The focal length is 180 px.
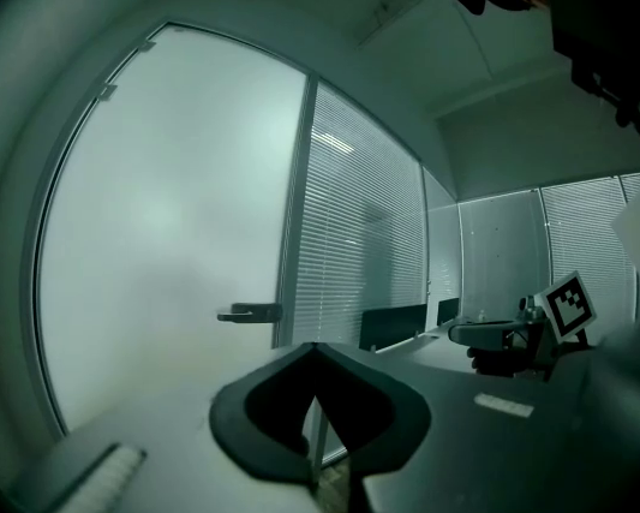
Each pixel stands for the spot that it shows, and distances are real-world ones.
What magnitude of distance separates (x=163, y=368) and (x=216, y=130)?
872mm

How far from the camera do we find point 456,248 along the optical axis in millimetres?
1966

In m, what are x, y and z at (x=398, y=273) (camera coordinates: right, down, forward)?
(0.525, 0.113, 1.160)

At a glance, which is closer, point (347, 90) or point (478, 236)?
point (347, 90)

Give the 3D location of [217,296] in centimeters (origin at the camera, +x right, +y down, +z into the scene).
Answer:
(-34.3, 13.5, 55.1)

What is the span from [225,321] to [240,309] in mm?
67

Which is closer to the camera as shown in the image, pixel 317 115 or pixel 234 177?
pixel 234 177

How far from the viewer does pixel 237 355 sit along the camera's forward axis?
57.4cm

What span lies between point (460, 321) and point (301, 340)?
1910 mm

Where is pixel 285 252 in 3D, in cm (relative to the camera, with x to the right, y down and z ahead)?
(-13.4, -1.4, 68.6)

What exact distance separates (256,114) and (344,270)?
2.704ft

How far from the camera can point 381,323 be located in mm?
945

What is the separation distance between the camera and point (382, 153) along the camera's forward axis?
1147 millimetres

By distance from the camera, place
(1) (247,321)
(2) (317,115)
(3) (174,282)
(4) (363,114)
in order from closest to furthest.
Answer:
(3) (174,282) < (1) (247,321) < (2) (317,115) < (4) (363,114)

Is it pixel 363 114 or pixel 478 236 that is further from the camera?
pixel 478 236

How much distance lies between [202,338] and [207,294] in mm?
151

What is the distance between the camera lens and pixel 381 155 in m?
1.136

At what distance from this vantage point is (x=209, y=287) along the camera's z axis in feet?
1.762

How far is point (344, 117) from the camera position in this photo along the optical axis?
94.4cm

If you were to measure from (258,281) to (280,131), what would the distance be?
0.658 meters

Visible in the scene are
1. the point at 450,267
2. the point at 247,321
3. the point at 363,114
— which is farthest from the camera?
the point at 450,267

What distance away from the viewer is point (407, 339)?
112.0 centimetres

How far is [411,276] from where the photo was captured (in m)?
1.266
